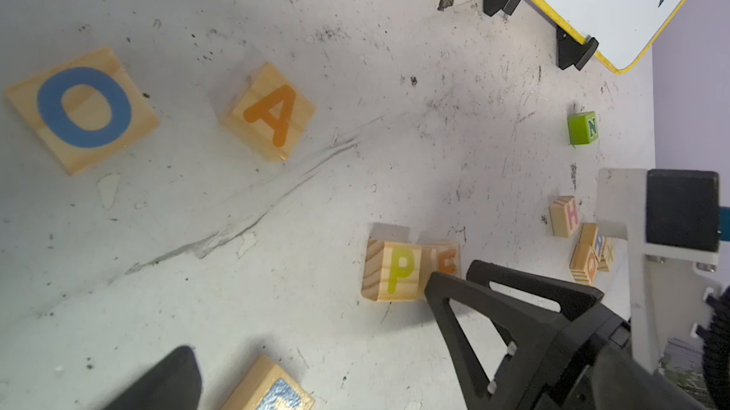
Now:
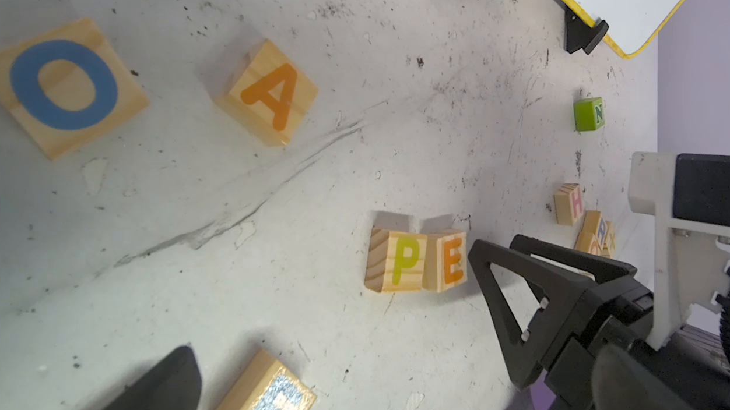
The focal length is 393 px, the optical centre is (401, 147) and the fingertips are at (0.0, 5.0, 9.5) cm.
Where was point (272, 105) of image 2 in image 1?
[272, 123]
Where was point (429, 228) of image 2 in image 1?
[424, 239]
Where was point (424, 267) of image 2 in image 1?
[419, 277]
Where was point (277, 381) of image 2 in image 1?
[276, 385]
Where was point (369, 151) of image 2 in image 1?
[365, 165]
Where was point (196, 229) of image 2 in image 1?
[201, 239]
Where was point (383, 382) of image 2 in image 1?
[380, 390]
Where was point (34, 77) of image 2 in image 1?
[58, 101]
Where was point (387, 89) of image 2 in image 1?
[382, 107]
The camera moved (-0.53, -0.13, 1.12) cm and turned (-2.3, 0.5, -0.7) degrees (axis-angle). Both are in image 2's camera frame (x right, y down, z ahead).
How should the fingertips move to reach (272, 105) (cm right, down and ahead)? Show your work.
Same point in image 1: (272, 123)
Lens distortion: small
Without the rotation = (272, 123) rotated by (2.3, -0.5, 0.7) degrees = (268, 105)
Disparity in x = 268 - 272 = -4 px, too small to triangulate
Depth by eye ≈ 15.9 cm
Right of the camera = (x - centre x) * depth / focal length = (272 - 401) * 15.9 / 393 = -5.2 cm
Down from the camera = (y - centre y) * depth / focal length = (105 - 147) * 15.9 / 393 = -1.7 cm
From the fingertips = (right, down, depth) - fingertips = (-5.2, -1.7, 15.9) - (0.0, 5.0, 9.5) = (-5.2, -6.7, 6.4) cm
Is that point where the fingertips would close? no
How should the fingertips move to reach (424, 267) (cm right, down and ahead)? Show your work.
Same point in image 1: (419, 277)
Lens distortion: small
Without the rotation = (419, 277) rotated by (2.3, -0.5, 0.7) degrees = (414, 260)
Disparity in x = 414 - 424 = -10 px
Pixels from centre = 414 - 401 = 13 px
Depth = (focal length * move right - pixels from centre * move ahead) / disparity = (393 * (-0.53) - 13 * 1.12) / (-10) = (-208.29 - 14.56) / (-10) = -222.85 / (-10) = 22.3 cm
Right of the camera ≈ 1.3 cm
Down from the camera ≈ 6.4 cm
From the fingertips = (right, down, depth) - fingertips = (1.3, 6.4, 22.3) - (0.0, 5.0, 9.5) = (1.3, 1.4, 12.8) cm
Is that point where the fingertips would close? no
